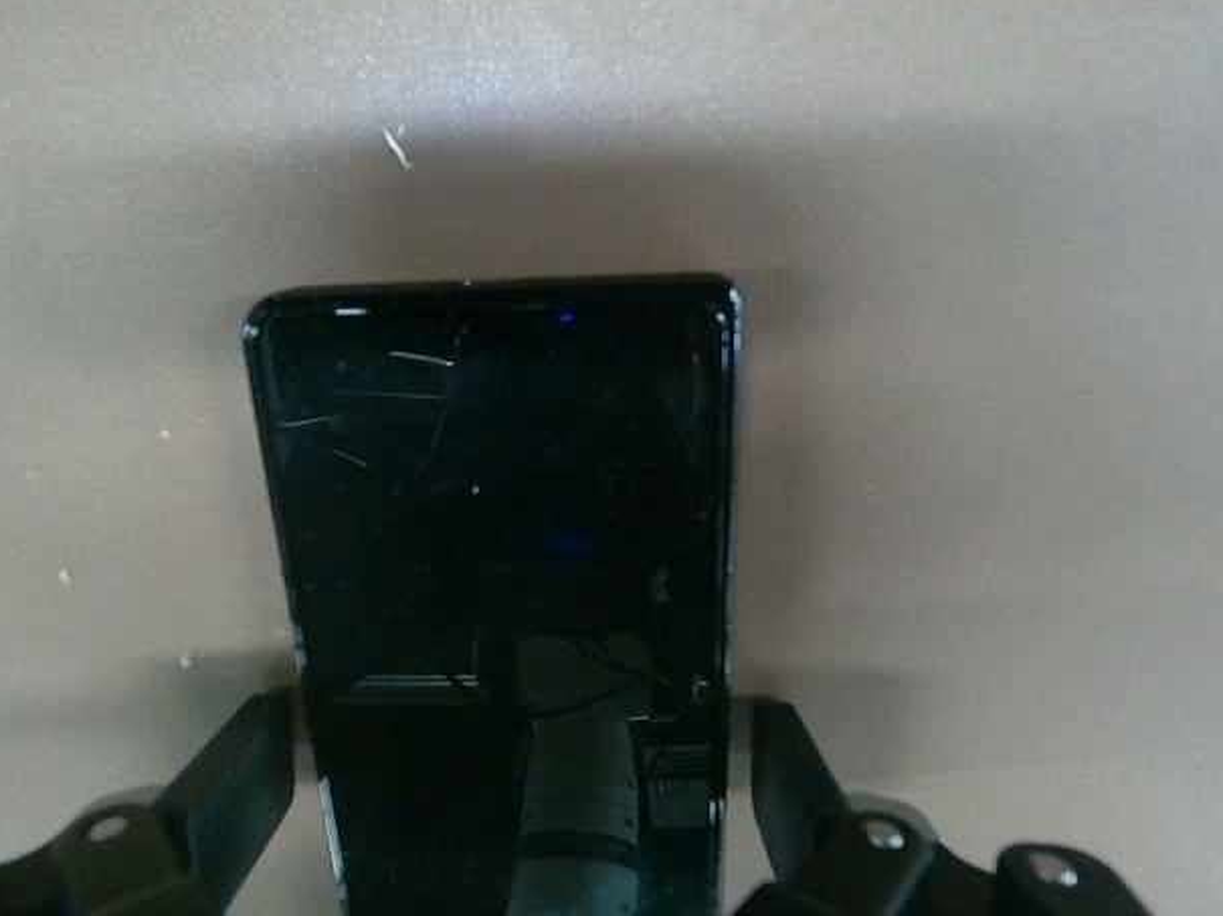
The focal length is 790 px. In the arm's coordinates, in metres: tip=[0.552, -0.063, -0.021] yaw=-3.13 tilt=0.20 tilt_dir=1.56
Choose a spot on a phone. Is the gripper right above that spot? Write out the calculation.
Phone: pixel (498, 455)
Spot straight below the gripper: (529, 718)
Gap right in the image ≈ 0.000 m
Gap up in the image ≈ 0.070 m
Image right, in the arm's axes = (cos(yaw), sin(yaw)) = (cos(-3.13), sin(-3.13)) = (-1.000, -0.012)
Image up, in the arm's axes = (-sin(yaw), cos(yaw)) = (0.012, -1.000)
Move = gap right · image right + gap up · image up = 0.000 · (-1.000, -0.012) + 0.070 · (0.012, -1.000) = (0.001, -0.070) m
Goal = tip + move = (0.552, -0.063) + (0.001, -0.070) = (0.553, -0.133) m
Length of the move = √(0.001² + (-0.070)²) = 0.070 m
Lined up (within 0.02 m)? 0.070 ≥ 0.02, so no
